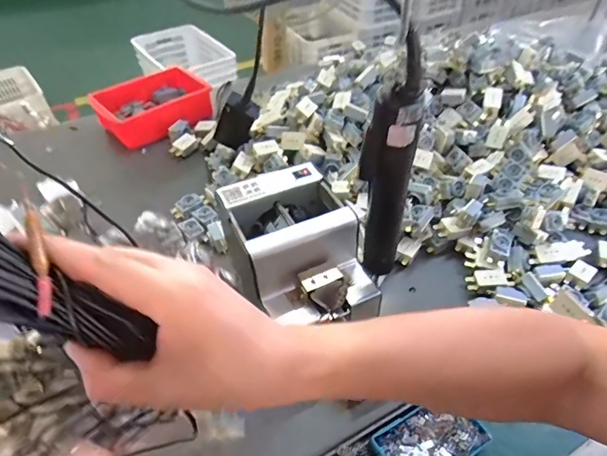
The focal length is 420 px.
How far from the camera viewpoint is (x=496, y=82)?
0.700m

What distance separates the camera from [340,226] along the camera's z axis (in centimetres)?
45.5

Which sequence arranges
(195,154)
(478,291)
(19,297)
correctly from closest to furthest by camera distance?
(19,297) < (478,291) < (195,154)

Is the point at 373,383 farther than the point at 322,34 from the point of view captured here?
No

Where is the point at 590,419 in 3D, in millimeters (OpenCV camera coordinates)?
(195, 130, 269)

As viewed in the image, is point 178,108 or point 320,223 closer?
point 320,223

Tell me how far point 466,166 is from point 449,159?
0.089 feet

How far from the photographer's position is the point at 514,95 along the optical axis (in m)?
0.695

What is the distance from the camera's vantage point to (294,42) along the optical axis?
2.181 metres

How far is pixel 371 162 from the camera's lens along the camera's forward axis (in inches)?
14.16

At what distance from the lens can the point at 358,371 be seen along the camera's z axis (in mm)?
244

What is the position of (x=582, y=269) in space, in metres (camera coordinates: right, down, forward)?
(0.376, 0.055, 0.543)

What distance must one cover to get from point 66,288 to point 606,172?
0.740m

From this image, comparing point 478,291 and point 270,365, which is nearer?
point 270,365

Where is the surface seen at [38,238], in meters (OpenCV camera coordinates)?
(-0.120, 0.005, 0.199)

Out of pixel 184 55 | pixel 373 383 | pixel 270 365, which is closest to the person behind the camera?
pixel 270 365

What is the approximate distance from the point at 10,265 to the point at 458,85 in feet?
2.365

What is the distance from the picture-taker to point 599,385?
0.259 metres

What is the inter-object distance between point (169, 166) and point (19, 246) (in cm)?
62.9

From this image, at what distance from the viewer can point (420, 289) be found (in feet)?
1.826

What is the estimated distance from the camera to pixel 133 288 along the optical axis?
0.651 feet

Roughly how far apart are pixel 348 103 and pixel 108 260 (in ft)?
1.792

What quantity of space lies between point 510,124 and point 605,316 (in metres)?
0.326
